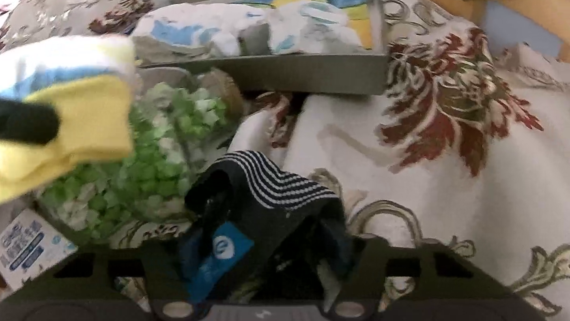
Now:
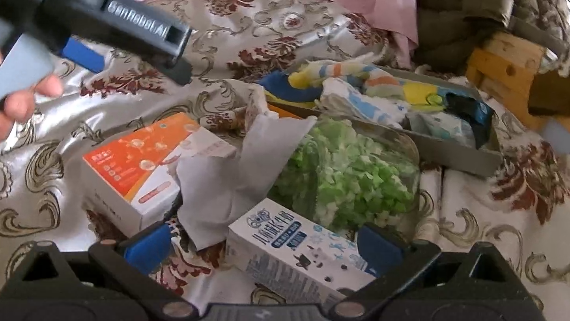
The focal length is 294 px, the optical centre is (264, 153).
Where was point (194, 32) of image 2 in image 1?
[52, 19]
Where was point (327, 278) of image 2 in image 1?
hidden
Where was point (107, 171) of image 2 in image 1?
out of view
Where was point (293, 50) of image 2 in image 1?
[147, 0]
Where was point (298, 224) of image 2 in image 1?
[42, 236]
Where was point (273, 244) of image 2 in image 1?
[11, 265]
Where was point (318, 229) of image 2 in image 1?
[57, 240]
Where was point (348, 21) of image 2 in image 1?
out of view
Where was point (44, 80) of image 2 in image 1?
out of view
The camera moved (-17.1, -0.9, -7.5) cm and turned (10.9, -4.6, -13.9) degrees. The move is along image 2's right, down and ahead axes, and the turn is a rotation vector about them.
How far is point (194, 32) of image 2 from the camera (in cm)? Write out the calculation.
In image 1: (52, 19)
Lens distortion: too large to triangulate
Depth by eye ≈ 58.4 cm
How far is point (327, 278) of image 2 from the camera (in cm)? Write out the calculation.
In image 1: hidden, so can't triangulate
Depth by eye ≈ 17.4 cm
